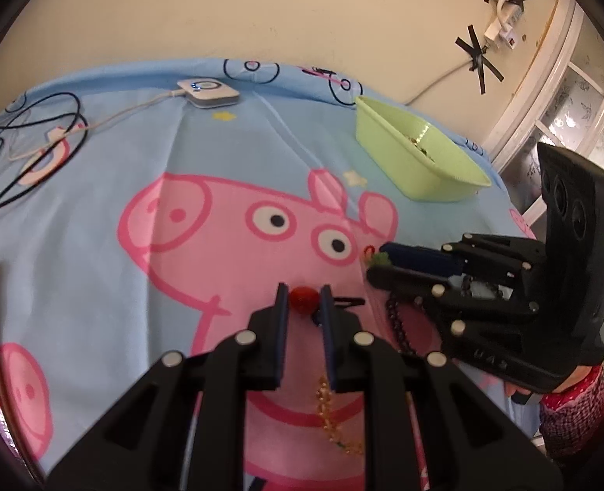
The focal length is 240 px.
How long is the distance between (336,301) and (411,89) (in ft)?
1.542

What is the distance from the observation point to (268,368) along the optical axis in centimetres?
6.9

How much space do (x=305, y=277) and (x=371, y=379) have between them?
8.6 cm

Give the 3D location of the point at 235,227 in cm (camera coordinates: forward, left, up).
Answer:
(14.7, 4.2, 1.1)

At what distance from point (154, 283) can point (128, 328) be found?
0.095ft

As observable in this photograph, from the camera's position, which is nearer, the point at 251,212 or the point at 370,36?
the point at 251,212

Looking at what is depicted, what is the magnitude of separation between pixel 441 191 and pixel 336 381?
22.9 cm

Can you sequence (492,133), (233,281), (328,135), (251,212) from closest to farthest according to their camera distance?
(233,281)
(251,212)
(328,135)
(492,133)

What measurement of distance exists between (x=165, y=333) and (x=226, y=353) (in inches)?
2.01

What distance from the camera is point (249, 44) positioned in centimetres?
25.8

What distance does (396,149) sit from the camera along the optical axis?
0.711ft

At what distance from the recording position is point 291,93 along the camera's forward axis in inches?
12.08

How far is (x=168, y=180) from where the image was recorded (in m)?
0.151

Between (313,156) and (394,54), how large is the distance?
313 mm

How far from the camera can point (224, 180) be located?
16.8cm

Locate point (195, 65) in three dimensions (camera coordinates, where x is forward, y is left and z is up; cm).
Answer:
(23.8, 14.9, 24.7)

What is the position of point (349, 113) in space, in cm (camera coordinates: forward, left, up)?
(33.8, -7.6, 21.1)

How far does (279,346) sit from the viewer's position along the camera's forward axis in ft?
0.257

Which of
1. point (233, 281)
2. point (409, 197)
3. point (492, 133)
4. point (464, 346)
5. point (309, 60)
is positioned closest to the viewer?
point (464, 346)

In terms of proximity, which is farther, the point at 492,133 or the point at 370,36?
the point at 492,133

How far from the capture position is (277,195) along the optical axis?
175 millimetres

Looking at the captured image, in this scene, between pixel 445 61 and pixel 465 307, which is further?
pixel 445 61

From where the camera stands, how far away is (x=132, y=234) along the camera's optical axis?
119 mm
